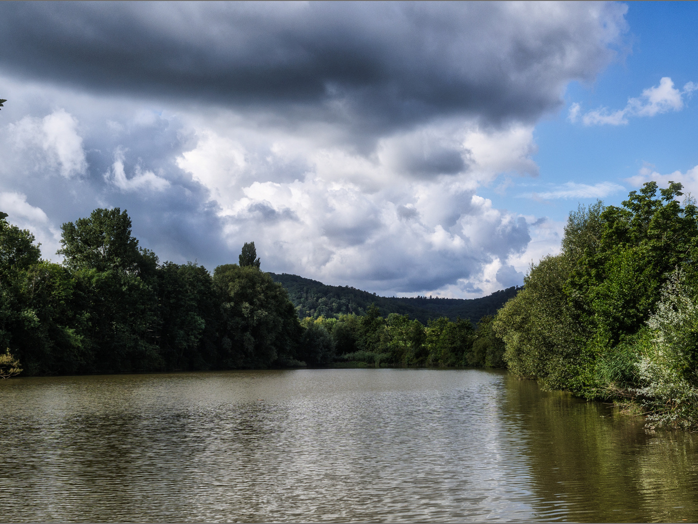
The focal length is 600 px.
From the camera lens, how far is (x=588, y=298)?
3609 cm

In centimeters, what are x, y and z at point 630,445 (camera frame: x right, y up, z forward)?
(908, -591, 1933)

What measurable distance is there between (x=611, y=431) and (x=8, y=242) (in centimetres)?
5958

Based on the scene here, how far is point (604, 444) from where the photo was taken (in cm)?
1966

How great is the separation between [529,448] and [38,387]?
40942 mm

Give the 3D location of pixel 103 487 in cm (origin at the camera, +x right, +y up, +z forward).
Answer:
(-562, -515, 1388)

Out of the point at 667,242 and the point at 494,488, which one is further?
the point at 667,242

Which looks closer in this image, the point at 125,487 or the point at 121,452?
the point at 125,487

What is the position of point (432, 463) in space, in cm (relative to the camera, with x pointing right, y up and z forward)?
(231, -555, 1660)

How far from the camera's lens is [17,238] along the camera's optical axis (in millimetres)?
62520

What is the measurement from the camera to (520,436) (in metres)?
21.6

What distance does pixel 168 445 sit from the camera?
19913mm

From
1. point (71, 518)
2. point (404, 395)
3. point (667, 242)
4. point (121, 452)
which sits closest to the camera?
point (71, 518)

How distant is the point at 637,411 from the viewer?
2681 cm

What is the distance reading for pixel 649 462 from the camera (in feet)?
53.5

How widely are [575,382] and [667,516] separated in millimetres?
27768

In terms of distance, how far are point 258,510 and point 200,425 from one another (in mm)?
14305

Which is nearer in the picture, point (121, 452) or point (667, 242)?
point (121, 452)

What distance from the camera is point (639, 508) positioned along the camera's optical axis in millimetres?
11515

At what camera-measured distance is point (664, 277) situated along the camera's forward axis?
32.4 m

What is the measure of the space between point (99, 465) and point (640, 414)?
2253 cm

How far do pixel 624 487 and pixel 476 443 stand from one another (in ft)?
23.2

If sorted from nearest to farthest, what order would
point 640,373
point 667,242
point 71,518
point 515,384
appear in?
point 71,518 < point 640,373 < point 667,242 < point 515,384
